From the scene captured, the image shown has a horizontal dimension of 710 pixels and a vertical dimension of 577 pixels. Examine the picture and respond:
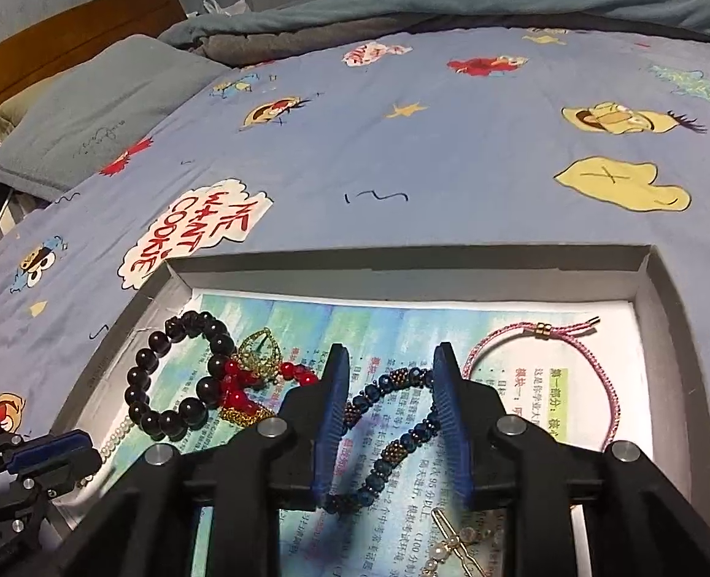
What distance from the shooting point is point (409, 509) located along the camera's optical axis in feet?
0.401

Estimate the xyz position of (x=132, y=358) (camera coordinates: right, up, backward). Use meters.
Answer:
(-0.150, -0.048, -0.219)

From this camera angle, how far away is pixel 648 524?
4.1cm

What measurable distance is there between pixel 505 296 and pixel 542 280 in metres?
0.019

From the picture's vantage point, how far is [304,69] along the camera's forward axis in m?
0.712

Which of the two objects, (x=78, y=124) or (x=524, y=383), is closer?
(x=524, y=383)

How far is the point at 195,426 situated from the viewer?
179 millimetres

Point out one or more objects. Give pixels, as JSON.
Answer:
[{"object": "blue bracelet", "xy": [393, 433]}]

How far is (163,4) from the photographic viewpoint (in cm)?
115.5

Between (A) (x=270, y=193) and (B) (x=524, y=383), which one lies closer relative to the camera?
(B) (x=524, y=383)

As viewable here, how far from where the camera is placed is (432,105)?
39.8 cm

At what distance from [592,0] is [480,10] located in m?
0.295

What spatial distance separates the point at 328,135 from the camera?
40.6cm

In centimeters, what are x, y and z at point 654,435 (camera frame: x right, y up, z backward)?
(10.9, -5.8, -10.0)

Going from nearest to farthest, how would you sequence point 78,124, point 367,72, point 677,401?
point 677,401 < point 367,72 < point 78,124

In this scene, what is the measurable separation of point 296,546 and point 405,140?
336mm

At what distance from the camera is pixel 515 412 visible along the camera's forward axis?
13.3 centimetres

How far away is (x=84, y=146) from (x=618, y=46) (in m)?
1.087
